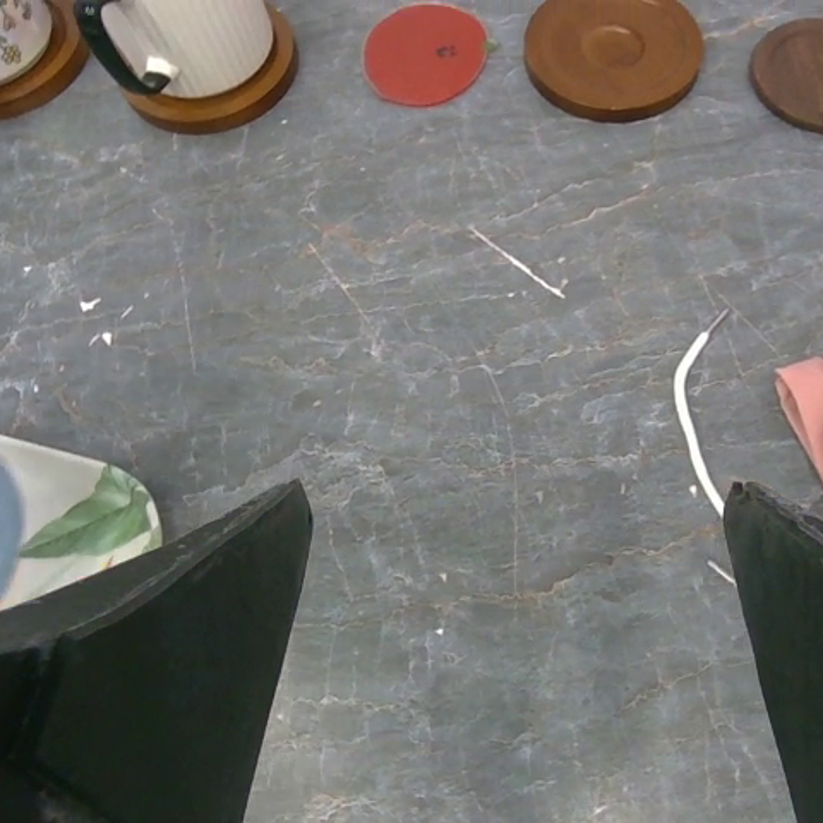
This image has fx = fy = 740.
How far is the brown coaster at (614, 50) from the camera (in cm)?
44.3
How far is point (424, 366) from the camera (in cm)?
37.8
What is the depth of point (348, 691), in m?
0.318
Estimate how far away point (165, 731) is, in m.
0.089
